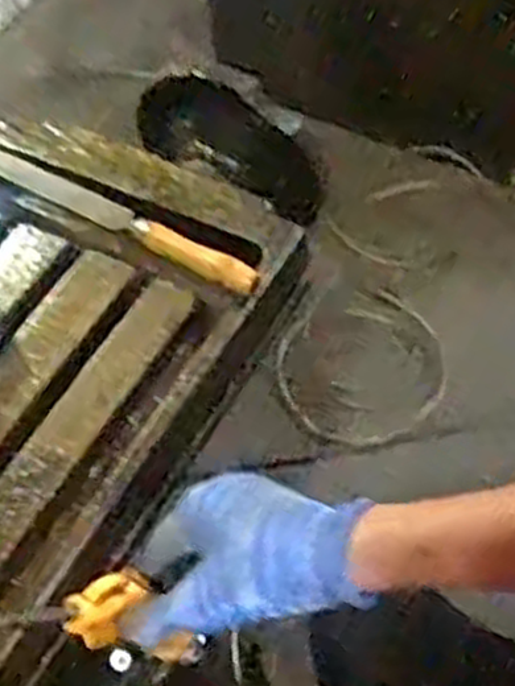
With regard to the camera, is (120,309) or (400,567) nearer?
(400,567)

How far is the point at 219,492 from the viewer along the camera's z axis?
1.576 feet

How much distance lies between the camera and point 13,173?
2.142 feet

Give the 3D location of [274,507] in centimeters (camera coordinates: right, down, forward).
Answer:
(0.8, 8.2, 47.9)

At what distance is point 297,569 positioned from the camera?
0.46m

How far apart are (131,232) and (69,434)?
5.53 inches

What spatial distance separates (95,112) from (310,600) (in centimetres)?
198.2

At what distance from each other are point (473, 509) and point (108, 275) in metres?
0.27

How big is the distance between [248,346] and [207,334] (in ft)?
0.08

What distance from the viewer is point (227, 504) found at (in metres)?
0.48

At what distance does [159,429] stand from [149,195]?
0.573ft

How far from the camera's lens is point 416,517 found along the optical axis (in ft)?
1.51

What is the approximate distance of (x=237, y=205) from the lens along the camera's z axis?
63.1cm

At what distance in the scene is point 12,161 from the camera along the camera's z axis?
25.79 inches

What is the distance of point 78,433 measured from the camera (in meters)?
0.54

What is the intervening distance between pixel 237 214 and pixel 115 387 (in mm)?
142

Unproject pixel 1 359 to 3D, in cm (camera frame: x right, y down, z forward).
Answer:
(-14.4, 1.0, 56.1)

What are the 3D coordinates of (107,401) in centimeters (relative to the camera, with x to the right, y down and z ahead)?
(-8.4, 3.4, 55.8)

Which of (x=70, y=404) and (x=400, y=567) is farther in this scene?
(x=70, y=404)

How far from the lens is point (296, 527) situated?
1.541ft
